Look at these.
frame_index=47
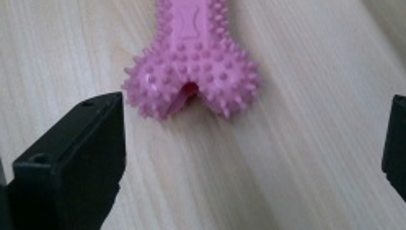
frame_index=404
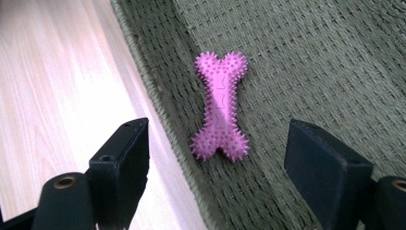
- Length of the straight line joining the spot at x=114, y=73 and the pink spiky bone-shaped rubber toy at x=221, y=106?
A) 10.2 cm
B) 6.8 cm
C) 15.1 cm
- C
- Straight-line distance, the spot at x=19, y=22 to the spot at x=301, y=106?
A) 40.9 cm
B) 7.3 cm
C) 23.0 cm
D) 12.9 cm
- A
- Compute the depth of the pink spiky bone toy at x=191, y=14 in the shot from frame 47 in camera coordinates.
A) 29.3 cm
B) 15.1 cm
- B
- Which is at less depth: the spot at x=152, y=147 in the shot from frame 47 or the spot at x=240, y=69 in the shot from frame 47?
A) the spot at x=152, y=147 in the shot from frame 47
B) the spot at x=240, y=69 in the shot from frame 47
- B
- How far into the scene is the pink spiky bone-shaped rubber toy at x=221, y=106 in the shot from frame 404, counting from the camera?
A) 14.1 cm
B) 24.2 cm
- B
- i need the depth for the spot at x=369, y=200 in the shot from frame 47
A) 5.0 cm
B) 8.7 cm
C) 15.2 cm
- C
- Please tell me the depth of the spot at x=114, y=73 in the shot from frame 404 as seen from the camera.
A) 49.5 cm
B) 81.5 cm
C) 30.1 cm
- C
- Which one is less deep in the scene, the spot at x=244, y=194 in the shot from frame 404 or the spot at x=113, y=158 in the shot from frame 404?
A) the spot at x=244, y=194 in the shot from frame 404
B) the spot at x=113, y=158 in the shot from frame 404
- B
